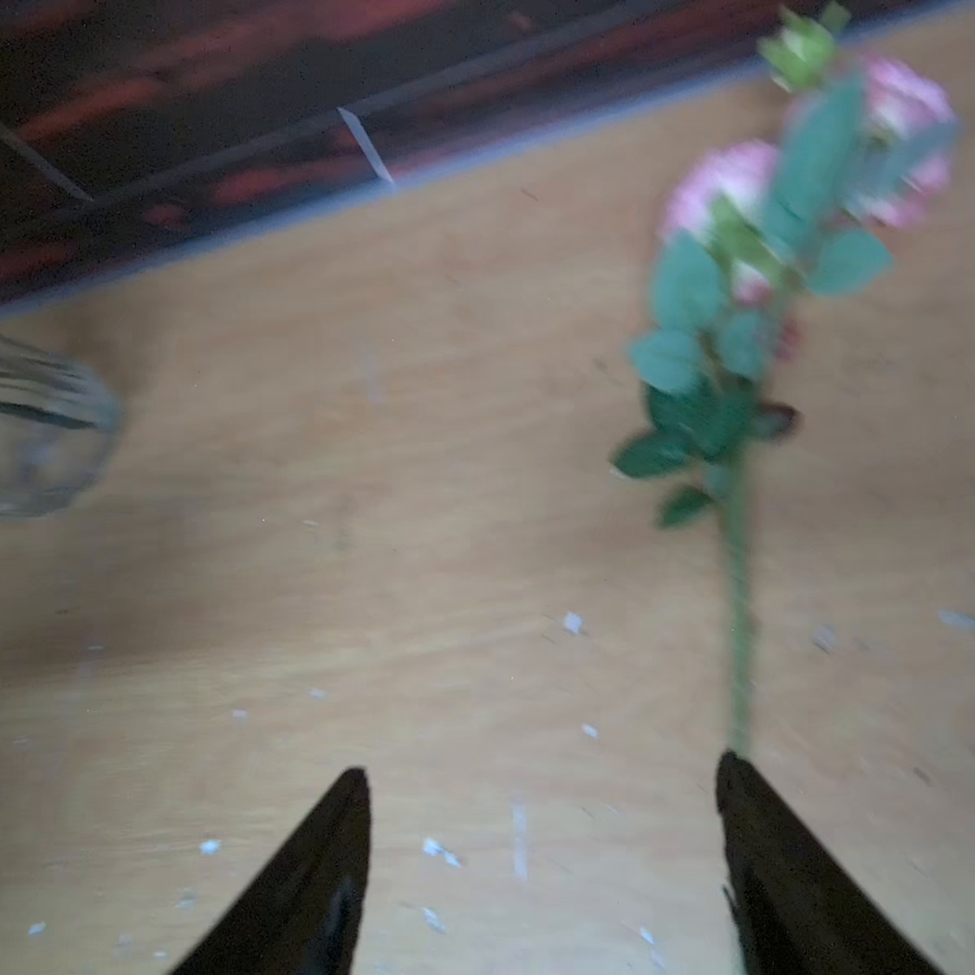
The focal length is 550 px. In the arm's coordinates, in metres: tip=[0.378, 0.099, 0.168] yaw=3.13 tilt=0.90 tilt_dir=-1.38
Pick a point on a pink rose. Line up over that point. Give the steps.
Pink rose: pixel (730, 174)
Spot straight below the gripper: (624, 761)
Gap right in the image: about 0.071 m
Gap up in the image: about 0.248 m
Image right, in the arm's axes = (cos(yaw), sin(yaw)) = (cos(3.13), sin(3.13)) = (-1.000, 0.012)
Image up, in the arm's axes = (-sin(yaw), cos(yaw)) = (-0.012, -1.000)
Move = gap right * image right + gap up * image up = 0.071 * (-1.000, 0.012) + 0.248 * (-0.012, -1.000) = (-0.074, -0.247) m
Target = tip + move = (0.378, 0.099) + (-0.074, -0.247) = (0.304, -0.148) m
Distance to move = sqrt((-0.074)^2 + (-0.247)^2) = 0.258 m
Lined up already (within 0.02 m)? 0.258 >= 0.02, so no
